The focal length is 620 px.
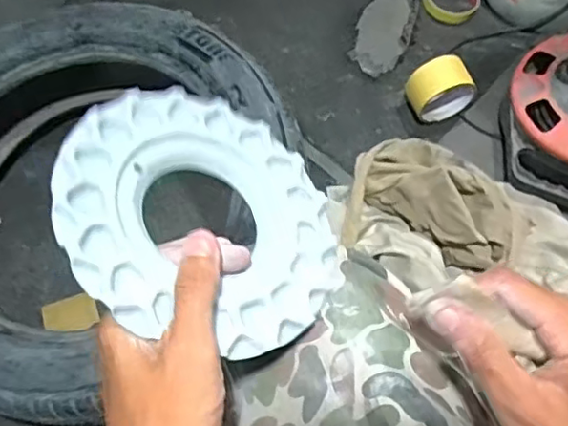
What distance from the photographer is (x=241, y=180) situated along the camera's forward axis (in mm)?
380

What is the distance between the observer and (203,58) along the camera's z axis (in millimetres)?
744

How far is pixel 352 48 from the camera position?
96.2 centimetres

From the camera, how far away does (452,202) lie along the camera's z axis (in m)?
0.679

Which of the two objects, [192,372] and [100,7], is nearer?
[192,372]

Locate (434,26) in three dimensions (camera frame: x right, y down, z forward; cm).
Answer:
(23.4, -29.0, 96.9)

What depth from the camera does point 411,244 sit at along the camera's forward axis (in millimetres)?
716

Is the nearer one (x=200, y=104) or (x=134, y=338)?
(x=134, y=338)

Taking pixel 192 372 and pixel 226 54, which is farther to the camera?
pixel 226 54

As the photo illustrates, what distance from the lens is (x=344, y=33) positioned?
976 millimetres

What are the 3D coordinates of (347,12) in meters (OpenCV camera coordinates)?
(0.102, -0.321, 0.995)

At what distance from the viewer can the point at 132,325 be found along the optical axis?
0.293 metres

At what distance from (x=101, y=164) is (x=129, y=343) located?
0.100 meters

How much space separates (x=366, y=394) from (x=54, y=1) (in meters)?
0.886

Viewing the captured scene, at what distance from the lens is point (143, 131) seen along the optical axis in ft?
1.171

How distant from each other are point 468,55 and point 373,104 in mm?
174

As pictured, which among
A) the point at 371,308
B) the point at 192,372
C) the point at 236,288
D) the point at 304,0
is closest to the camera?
the point at 192,372

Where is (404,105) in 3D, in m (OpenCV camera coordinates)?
(0.175, -0.157, 0.910)

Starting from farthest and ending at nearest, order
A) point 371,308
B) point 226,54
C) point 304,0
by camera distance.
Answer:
point 304,0, point 226,54, point 371,308

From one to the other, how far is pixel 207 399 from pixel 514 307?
0.156m

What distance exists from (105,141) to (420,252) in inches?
17.98

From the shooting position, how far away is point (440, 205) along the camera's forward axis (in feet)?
2.290

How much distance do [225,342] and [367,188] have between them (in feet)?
1.554
